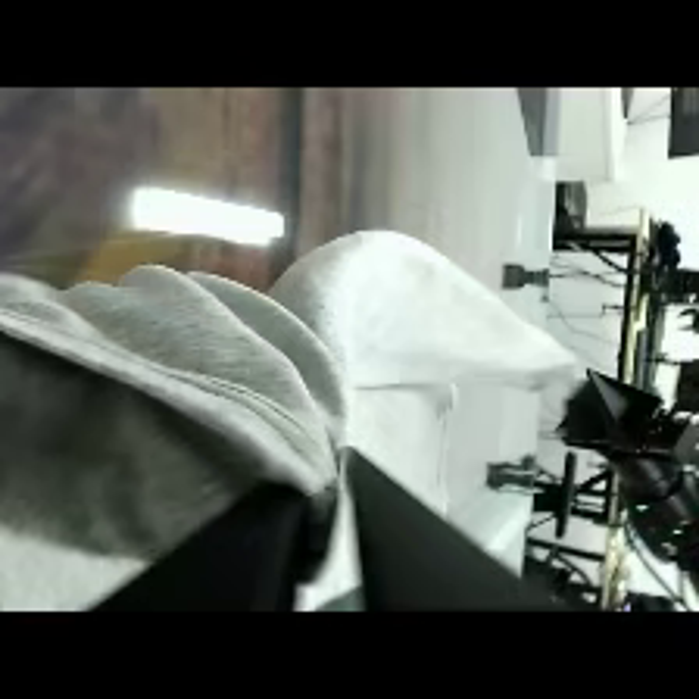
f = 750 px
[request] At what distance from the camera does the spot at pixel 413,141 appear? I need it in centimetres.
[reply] 59.8
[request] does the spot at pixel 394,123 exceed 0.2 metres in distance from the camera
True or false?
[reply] true
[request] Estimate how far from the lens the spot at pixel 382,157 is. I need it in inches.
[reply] 21.6
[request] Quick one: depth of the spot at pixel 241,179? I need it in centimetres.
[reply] 39.1
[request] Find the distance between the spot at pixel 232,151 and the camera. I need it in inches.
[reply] 15.0
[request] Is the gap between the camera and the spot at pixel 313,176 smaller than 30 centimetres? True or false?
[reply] false
